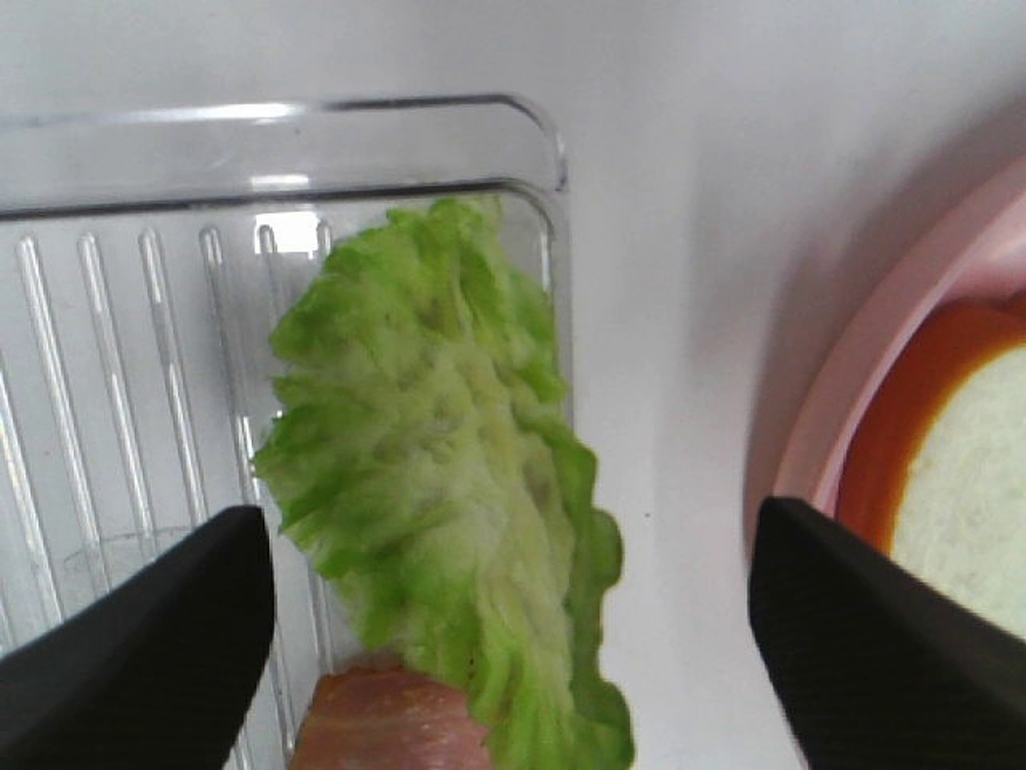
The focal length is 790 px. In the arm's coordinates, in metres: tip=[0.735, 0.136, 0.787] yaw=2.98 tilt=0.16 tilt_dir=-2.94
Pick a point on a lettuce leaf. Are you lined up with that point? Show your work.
Lettuce leaf: pixel (432, 466)
Going straight down, the gripper lands at: (491, 498)
Error right in the picture: about -0.009 m
Error up in the picture: about -0.005 m (measured parallel to the ground, though from here the point appears above the landing spot)
Picture right, in the arm's axes = (cos(yaw), sin(yaw)) = (cos(2.98), sin(2.98)) = (-0.987, 0.161)
Picture up, in the arm's axes = (-sin(yaw), cos(yaw)) = (-0.161, -0.987)
Move = error right * picture right + error up * picture up = -0.009 * (-0.987, 0.161) + (-0.005) * (-0.161, -0.987) = (0.010, 0.003) m
Goal = tip + move = (0.735, 0.136) + (0.010, 0.003) = (0.745, 0.139) m
Distance to move = sqrt(0.010^2 + 0.003^2) = 0.010 m
Lined up (within 0.02 m)? 0.010 < 0.02, so yes
